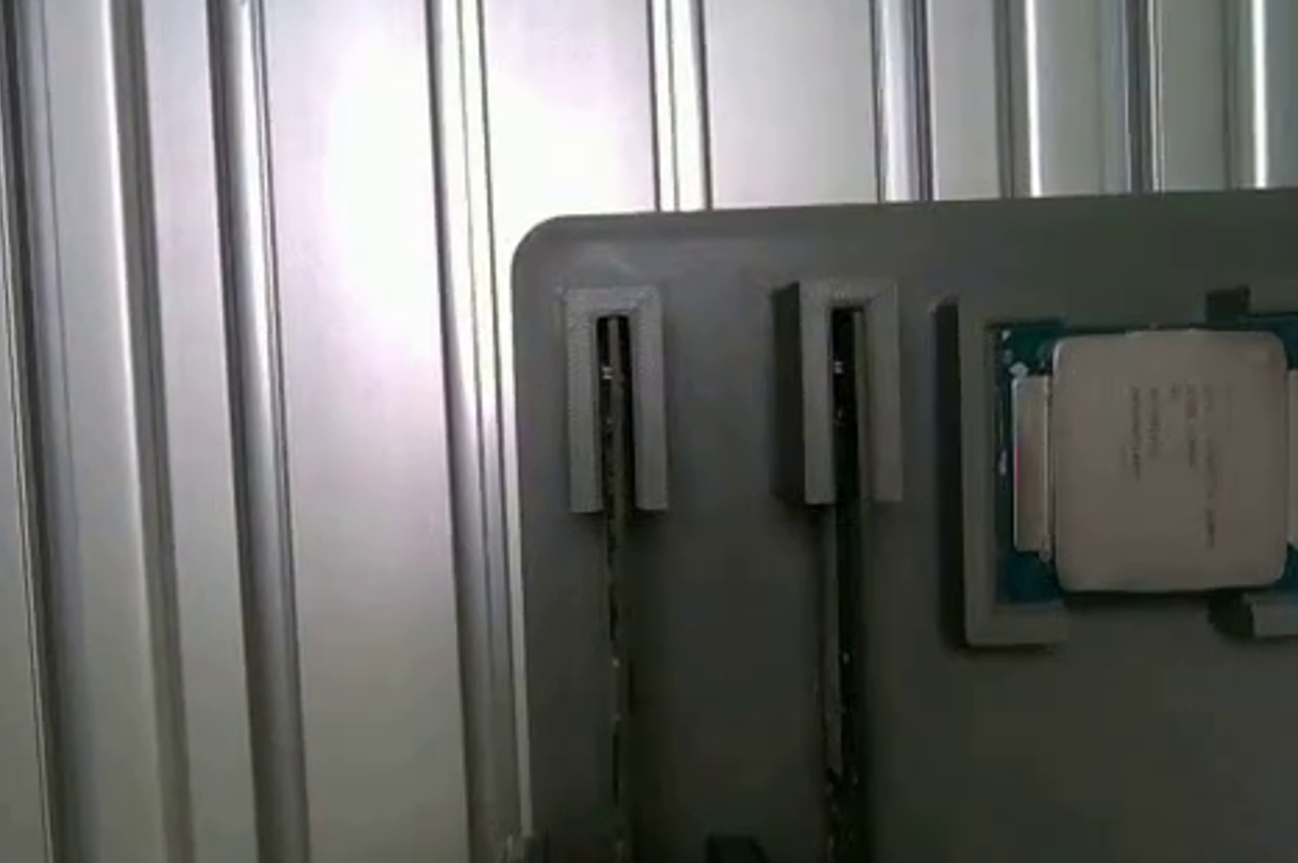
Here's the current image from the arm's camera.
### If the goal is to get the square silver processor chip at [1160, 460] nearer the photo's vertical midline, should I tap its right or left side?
right

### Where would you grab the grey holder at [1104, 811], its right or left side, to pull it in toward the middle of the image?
left

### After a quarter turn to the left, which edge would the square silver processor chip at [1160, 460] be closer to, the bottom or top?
top

